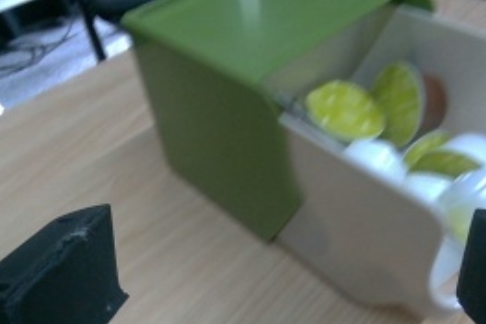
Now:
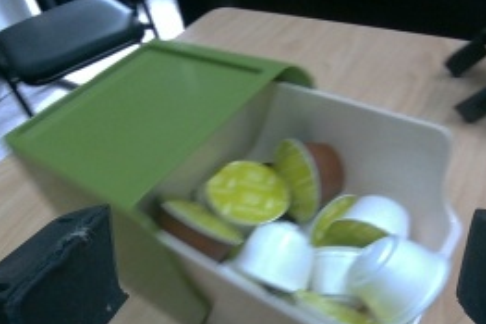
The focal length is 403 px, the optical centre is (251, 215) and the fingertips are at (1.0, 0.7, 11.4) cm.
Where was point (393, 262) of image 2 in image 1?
out of view
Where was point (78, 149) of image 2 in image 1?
[198, 33]
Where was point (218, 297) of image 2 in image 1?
[315, 191]
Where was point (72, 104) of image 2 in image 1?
[190, 0]
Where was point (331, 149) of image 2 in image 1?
[437, 81]
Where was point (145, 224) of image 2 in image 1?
[268, 100]
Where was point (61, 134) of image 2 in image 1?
[181, 20]
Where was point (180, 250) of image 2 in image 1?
[299, 132]
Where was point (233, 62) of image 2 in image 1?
out of view
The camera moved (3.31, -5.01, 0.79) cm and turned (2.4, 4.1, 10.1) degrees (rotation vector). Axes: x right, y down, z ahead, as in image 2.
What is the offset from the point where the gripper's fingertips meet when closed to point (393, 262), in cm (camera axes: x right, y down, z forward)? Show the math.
Same point in image 1: out of view, so can't triangulate
Estimated depth ≈ 20.8 cm
Right of the camera = (x − centre x) × depth ÷ focal length = (393 − 251) × 20.8 ÷ 403 = 7.3 cm
Down from the camera = (y − centre y) × depth ÷ focal length = (262 − 215) × 20.8 ÷ 403 = 2.4 cm
From the fingertips = (right, down, depth) − fingertips = (7.3, 2.4, 20.8) − (1.0, 0.7, 11.4) = (6.3, 1.7, 9.4) cm
Between the fingers? no
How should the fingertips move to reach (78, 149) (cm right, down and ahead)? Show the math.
Same point in image 1: (198, 33)
Lens distortion: small
Corrected for the turn = (198, 33) rotated by (-2.4, -4.1, -10.1) degrees = (140, 65)
Disparity in y = 65 − 149 = -84 px
Pixels from centre = 65 − 215 = -150 px
Depth = (focal length × move down − pixels from centre × move ahead) ÷ disparity = (403 × (-5.01) − (-150) × 0.79) ÷ (-84) = (-2019.03 − (-118.5)) ÷ (-84) = -1900.53 ÷ (-84) = 22.6 cm
Right of the camera = (x − centre x) × depth ÷ focal length = (78 − 251) × 22.6 ÷ 403 = -9.7 cm
Down from the camera = (y − centre y) × depth ÷ focal length = (149 − 215) × 22.6 ÷ 403 = -3.7 cm
From the fingertips = (right, down, depth) − fingertips = (-9.7, -3.7, 22.6) − (1.0, 0.7, 11.4) = (-10.7, -4.4, 11.2) cm
Between the fingers? no
